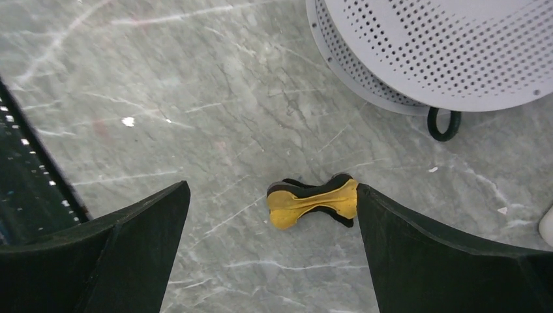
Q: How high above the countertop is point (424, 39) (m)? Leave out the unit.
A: 0.067
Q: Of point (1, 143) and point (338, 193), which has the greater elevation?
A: point (338, 193)
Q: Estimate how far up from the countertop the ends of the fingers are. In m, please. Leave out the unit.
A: 0.094
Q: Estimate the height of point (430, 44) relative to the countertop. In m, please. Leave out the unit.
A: 0.067
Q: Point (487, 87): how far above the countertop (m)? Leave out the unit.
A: 0.067
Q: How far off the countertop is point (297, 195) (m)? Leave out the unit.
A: 0.025
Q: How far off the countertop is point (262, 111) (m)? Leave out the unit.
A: 0.000
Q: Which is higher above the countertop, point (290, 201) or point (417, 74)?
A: point (417, 74)
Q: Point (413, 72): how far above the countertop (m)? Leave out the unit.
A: 0.066
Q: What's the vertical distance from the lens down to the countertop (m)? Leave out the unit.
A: 0.241
